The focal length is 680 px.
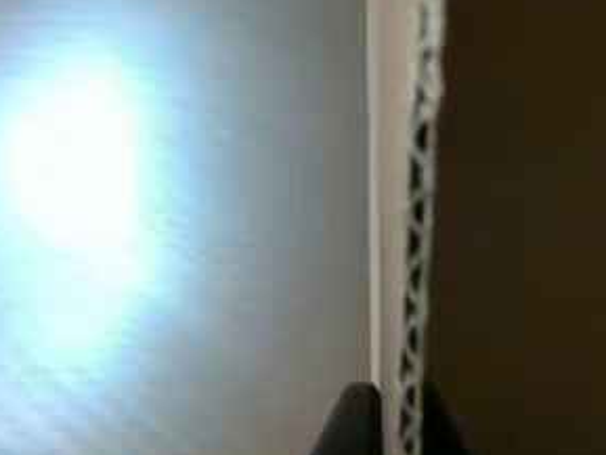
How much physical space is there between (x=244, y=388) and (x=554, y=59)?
4.73 inches

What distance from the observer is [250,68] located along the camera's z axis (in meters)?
0.159

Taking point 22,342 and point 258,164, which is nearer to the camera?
point 258,164

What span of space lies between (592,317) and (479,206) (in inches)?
1.64

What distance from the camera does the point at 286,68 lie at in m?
0.157

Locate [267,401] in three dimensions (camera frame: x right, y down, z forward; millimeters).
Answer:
(-9, 48, 195)

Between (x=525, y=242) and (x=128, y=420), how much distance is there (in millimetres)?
123

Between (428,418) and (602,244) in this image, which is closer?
(428,418)

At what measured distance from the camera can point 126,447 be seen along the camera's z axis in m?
0.209

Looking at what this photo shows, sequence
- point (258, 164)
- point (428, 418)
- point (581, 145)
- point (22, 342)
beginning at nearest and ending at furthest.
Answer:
point (428, 418) < point (581, 145) < point (258, 164) < point (22, 342)

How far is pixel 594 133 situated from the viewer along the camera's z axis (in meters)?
0.146

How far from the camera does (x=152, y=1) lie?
15.6 centimetres

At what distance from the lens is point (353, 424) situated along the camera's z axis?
8.1cm

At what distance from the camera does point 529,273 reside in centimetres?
15.9

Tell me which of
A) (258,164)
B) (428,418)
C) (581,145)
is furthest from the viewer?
(258,164)

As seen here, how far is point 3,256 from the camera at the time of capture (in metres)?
0.189

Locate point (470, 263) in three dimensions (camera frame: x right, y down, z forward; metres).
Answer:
(0.040, 0.008, 0.160)

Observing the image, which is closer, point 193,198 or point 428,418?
point 428,418

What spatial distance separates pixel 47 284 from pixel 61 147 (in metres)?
0.039

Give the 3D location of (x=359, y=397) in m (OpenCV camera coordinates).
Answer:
(0.008, 0.022, 0.089)

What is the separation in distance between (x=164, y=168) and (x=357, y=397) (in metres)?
0.099

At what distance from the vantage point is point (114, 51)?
162 mm

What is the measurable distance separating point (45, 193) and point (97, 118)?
0.084 ft
